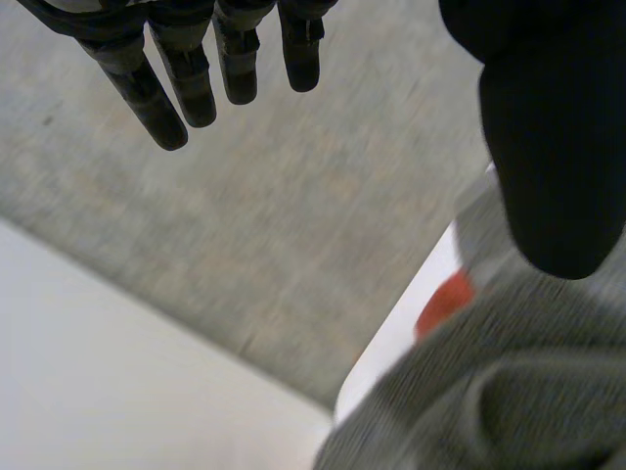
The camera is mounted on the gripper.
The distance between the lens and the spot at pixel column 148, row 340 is 46 cm.
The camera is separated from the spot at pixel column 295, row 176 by 48 cm.
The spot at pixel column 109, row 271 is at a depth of 46 cm.
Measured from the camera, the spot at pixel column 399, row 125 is 49 cm away.
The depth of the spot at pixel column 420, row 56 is 48 cm.
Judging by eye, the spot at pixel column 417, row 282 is 50 cm from the camera.
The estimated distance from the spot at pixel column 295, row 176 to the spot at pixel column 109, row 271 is 25 cm.
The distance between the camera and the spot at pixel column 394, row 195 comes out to 50 cm.
